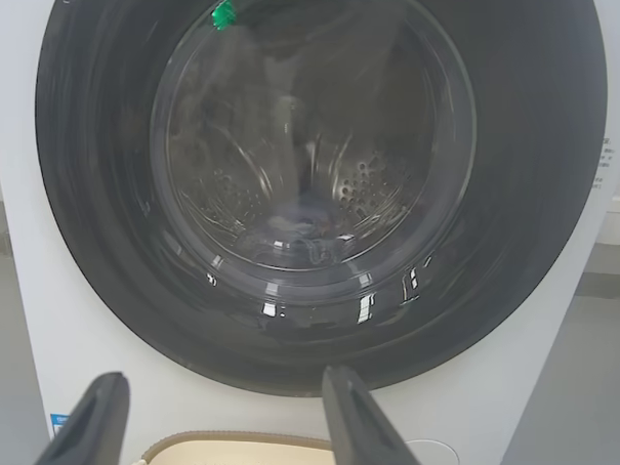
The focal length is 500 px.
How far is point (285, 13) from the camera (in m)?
0.404
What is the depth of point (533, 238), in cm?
41.8
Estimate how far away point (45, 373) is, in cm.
55.0
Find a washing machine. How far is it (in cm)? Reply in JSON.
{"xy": [315, 119], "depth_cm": 45.7}
